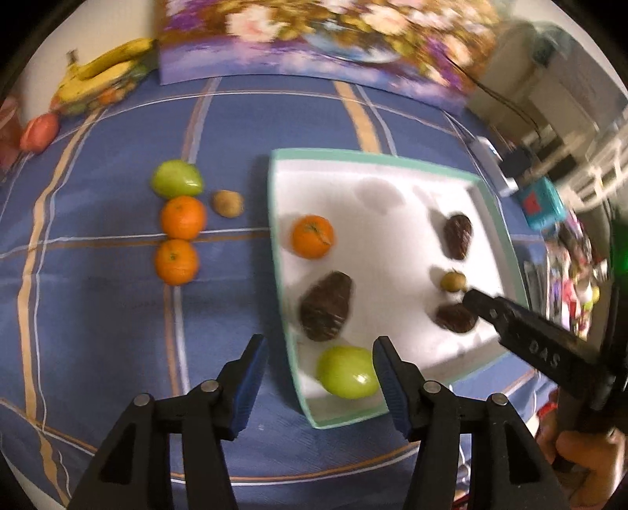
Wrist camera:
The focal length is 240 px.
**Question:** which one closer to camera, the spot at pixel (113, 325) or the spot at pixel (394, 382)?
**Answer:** spot at pixel (394, 382)

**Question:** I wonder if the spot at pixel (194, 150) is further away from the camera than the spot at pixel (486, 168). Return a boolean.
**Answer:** false

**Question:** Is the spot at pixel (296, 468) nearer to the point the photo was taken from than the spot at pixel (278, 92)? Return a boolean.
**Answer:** true

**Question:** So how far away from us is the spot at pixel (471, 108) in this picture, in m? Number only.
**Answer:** 0.432

